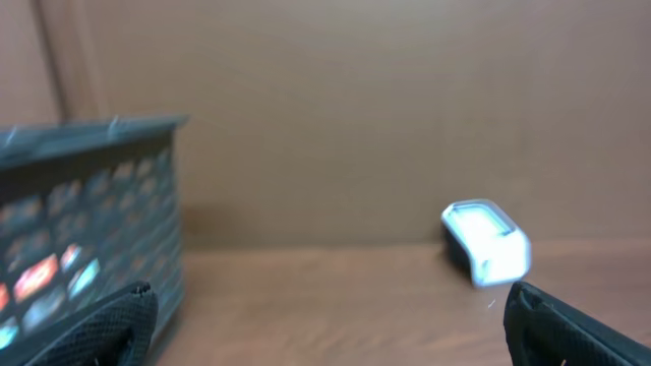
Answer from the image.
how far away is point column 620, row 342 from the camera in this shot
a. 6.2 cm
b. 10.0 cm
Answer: a
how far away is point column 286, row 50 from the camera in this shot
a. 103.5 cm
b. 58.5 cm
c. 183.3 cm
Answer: b
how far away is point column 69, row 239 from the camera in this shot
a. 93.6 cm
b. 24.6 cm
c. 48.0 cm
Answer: b
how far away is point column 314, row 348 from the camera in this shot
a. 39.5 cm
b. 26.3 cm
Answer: a
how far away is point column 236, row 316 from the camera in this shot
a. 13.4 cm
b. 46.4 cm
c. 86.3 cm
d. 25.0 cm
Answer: b
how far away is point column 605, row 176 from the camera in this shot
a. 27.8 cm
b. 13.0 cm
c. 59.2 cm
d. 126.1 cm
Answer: c
